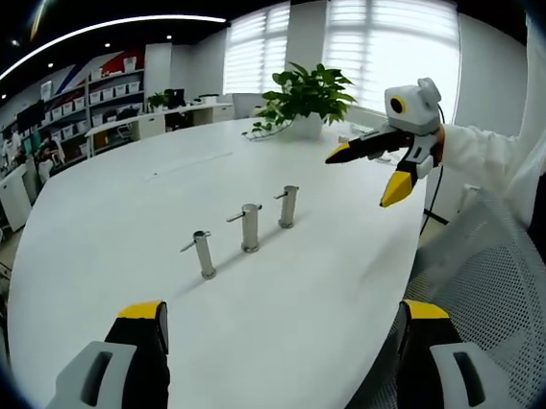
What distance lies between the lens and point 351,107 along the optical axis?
2161mm

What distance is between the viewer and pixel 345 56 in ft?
6.35

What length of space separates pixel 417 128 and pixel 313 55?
279.3 centimetres

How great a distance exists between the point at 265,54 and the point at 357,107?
6.280 feet

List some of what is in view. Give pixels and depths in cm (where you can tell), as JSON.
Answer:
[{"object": "potted plant", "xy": [308, 97], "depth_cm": 76.1}, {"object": "mesh chair", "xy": [497, 269]}]

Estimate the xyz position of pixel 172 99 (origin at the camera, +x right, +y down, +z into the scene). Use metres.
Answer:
(-1.792, -1.897, 2.953)

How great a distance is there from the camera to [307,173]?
525 millimetres

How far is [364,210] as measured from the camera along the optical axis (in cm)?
38.4

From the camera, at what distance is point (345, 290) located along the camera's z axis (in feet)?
0.72

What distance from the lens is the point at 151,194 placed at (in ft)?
1.28

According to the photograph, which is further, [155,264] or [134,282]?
[155,264]

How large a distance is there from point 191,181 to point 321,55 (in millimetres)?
2685

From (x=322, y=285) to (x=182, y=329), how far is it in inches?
6.68

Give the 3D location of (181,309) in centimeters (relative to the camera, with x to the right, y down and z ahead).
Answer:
(-10.2, 11.3, 18.4)

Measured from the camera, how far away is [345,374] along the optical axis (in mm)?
131

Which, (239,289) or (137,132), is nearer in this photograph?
(239,289)

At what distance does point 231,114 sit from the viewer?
3091 millimetres

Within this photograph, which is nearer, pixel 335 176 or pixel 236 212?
pixel 236 212
